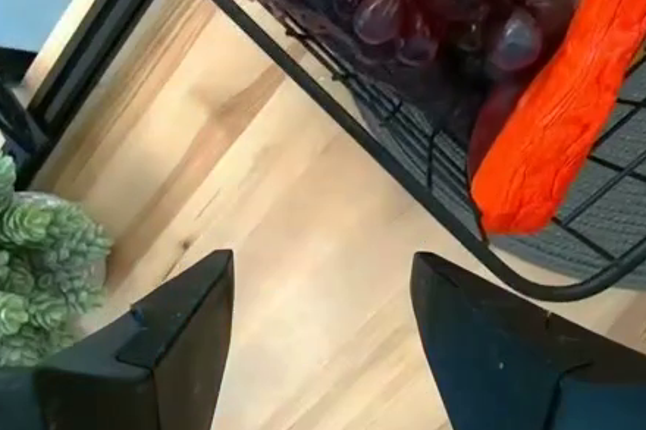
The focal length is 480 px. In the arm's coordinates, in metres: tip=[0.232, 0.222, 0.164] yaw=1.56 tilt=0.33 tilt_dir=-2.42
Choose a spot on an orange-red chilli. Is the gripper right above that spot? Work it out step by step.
Orange-red chilli: pixel (579, 71)
Going straight down, the gripper lands at: (373, 194)
Gap right in the picture ~ 0.074 m
Gap up in the picture ~ 0.054 m
Picture right, in the arm's axes = (cos(yaw), sin(yaw)) = (cos(1.56), sin(1.56)) = (0.011, 1.000)
Picture up, in the arm's axes = (-sin(yaw), cos(yaw)) = (-1.000, 0.011)
Move = gap right * picture right + gap up * picture up = 0.074 * (0.011, 1.000) + 0.054 * (-1.000, 0.011) = (-0.053, 0.075) m
New position = tip + move = (0.232, 0.222) + (-0.053, 0.075) = (0.179, 0.297) m
Distance to move = sqrt((-0.053)**2 + 0.075**2) = 0.092 m
Lined up (within 0.02 m)? 0.092 >= 0.02, so no
